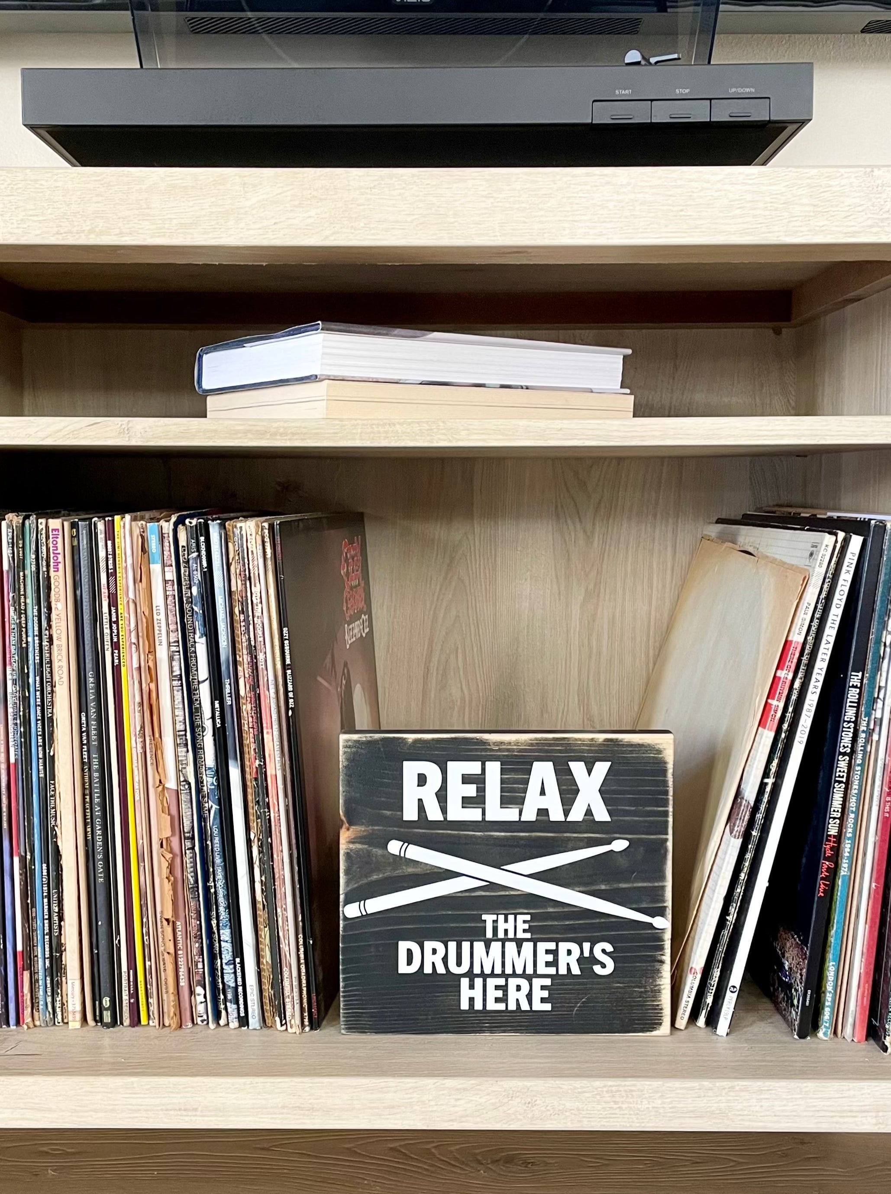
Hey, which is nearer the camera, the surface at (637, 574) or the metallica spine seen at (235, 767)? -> The metallica spine seen at (235, 767).
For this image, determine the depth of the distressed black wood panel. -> 934 mm.
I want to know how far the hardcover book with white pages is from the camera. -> 944 mm.
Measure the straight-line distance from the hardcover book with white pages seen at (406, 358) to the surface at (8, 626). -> 295 mm.
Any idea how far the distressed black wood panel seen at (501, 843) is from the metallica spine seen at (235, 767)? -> 169 mm.
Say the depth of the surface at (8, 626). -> 938 mm.
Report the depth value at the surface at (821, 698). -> 957 mm.
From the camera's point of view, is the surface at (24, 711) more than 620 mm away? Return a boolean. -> True
